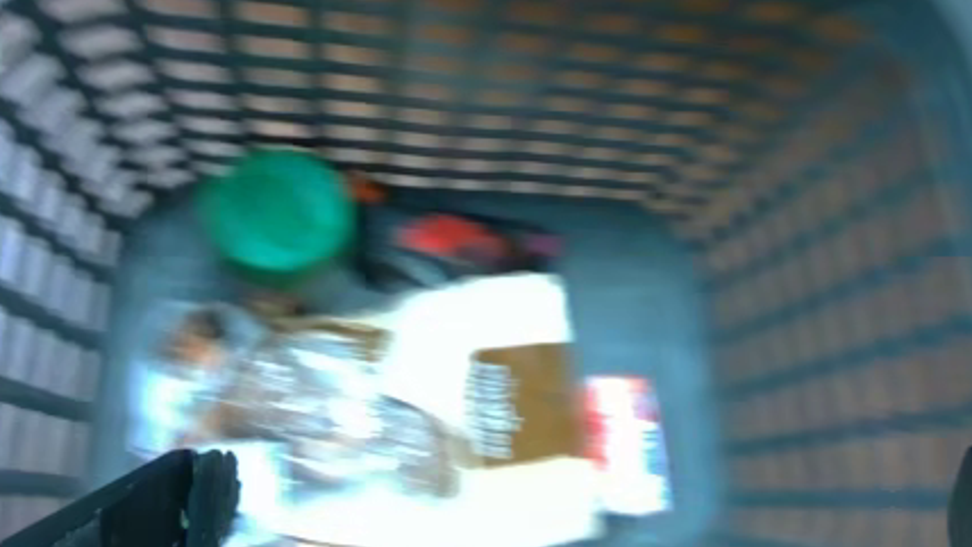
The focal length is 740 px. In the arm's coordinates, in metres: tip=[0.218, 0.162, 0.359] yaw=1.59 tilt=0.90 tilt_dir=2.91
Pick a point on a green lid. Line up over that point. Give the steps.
Green lid: pixel (278, 216)
Going straight down, the gripper lands at: (390, 528)
Gap right in the picture ≈ -0.073 m
Gap up in the picture ≈ 0.139 m
Picture right, in the arm's axes = (cos(yaw), sin(yaw)) = (cos(1.59), sin(1.59)) = (-0.019, 1.000)
Picture up, in the arm's axes = (-sin(yaw), cos(yaw)) = (-1.000, -0.019)
Move = gap right × picture right + gap up × picture up = -0.073 × (-0.019, 1.000) + 0.139 × (-1.000, -0.019) = (-0.138, -0.076) m
Goal = tip + move = (0.218, 0.162) + (-0.138, -0.076) = (0.080, 0.086) m
Distance to move = √((-0.138)² + (-0.076)²) = 0.158 m
Lined up to begin with (within 0.02 m)? 0.158 ≥ 0.02, so no
